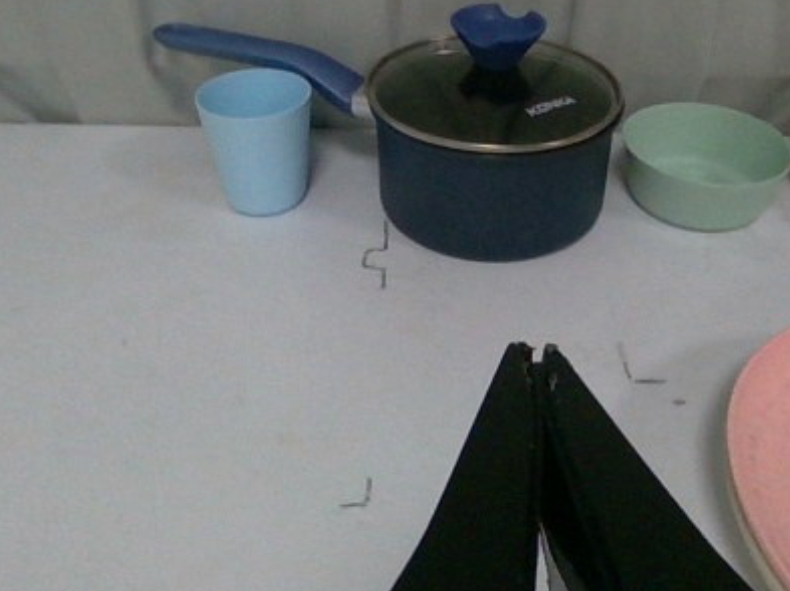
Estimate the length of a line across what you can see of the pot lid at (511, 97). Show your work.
Physical size ≈ 16.6 cm
Edges: (366, 88), (621, 104)
Size in the image = sqrt((621 - 366)^2 + (104 - 88)^2) = 256 px
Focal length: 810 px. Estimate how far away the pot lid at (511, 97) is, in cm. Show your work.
Depth = focal length * physical size / size in the image = 810 * 16.6 / 256 = 52.5 cm
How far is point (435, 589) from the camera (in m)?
0.062
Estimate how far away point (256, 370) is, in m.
0.440
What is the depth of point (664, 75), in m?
0.617
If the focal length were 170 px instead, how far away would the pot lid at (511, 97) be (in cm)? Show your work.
Depth = focal length * physical size / size in the image = 170 * 16.6 / 256 = 11.0 cm
